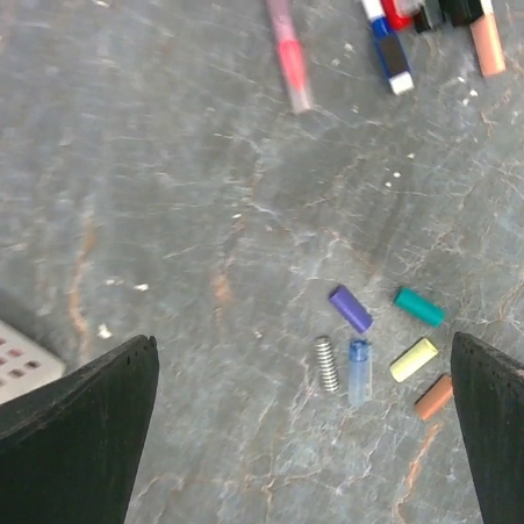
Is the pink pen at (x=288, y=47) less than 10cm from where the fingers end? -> No
